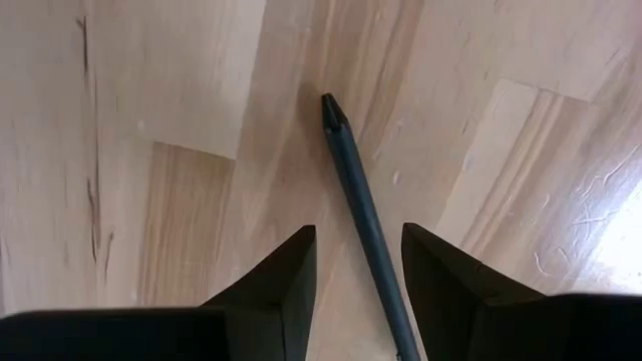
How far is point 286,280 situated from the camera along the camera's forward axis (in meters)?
0.066

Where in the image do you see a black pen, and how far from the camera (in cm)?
(362, 217), 13.1 cm

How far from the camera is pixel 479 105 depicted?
124mm

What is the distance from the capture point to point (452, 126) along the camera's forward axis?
12.6 centimetres

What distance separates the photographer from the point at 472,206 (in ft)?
0.453

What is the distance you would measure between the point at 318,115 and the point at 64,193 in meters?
0.106

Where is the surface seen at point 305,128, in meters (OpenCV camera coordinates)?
(-0.008, -0.020, 0.124)

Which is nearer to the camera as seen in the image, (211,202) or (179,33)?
(179,33)

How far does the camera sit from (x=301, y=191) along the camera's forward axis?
5.20 inches

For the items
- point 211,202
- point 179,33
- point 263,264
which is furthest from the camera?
point 211,202

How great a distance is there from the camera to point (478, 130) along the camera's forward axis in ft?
0.417

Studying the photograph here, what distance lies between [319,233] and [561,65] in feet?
0.373

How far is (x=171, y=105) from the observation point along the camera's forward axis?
0.119m

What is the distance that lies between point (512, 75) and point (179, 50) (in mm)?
122

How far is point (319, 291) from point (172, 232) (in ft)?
0.227

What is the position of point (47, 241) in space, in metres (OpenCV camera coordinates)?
(-0.117, 0.025, 0.134)

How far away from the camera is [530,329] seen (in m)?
0.046

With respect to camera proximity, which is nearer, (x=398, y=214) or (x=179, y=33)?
(x=179, y=33)
